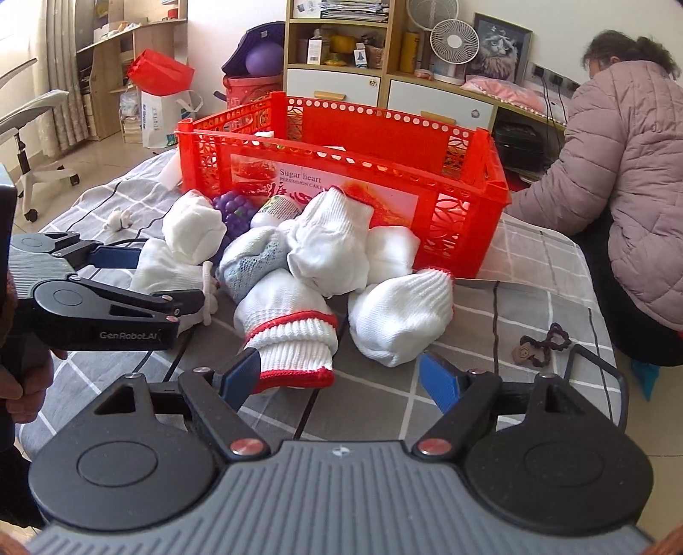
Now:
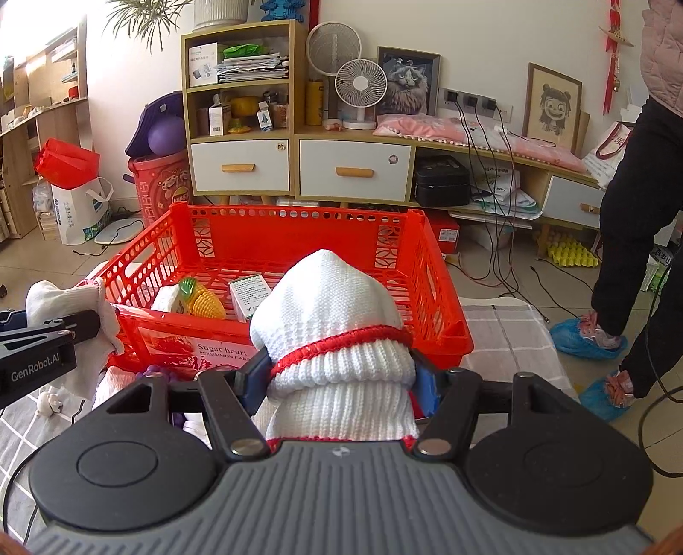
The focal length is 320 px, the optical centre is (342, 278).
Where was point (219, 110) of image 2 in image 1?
[318, 42]
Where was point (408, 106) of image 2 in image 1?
[496, 73]
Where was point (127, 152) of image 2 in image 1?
[223, 68]
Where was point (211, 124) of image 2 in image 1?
[310, 54]
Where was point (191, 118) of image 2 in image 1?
[291, 46]
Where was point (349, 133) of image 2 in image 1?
[438, 83]
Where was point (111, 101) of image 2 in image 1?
[211, 25]
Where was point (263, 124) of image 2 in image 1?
[358, 61]
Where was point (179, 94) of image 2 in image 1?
[282, 24]
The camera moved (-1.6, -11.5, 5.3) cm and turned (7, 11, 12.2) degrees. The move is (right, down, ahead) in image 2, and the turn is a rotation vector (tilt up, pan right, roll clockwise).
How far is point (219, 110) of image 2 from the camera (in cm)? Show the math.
Match in image 1: (318, 42)
Lens distortion: too large to triangulate
Depth by eye ≈ 92.4 cm
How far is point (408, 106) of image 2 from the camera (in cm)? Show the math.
Match in image 1: (496, 73)
Lens distortion: too large to triangulate
Depth by eye ≈ 111.7 cm
